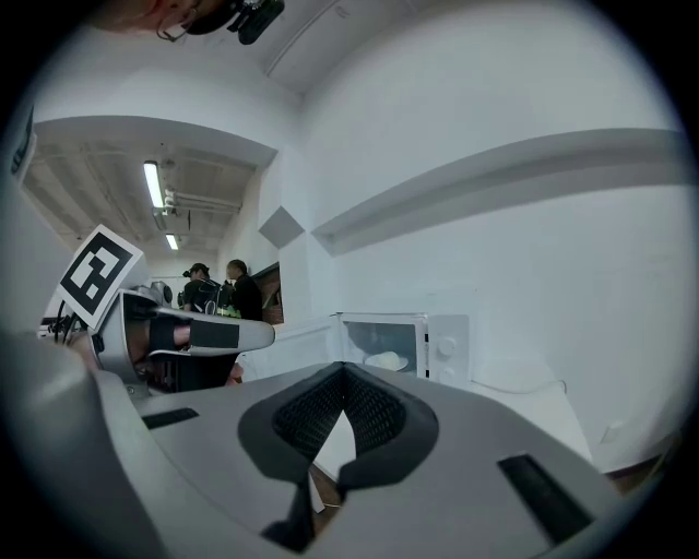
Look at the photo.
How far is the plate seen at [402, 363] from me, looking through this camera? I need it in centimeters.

51.8 centimeters

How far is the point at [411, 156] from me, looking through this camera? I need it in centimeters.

52.9 centimeters

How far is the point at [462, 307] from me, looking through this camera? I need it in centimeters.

56.2 centimeters

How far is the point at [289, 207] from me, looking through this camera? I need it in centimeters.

89.6 centimeters

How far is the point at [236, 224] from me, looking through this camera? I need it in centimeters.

278.4 centimeters

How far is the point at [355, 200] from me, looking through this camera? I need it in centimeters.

71.8 centimeters

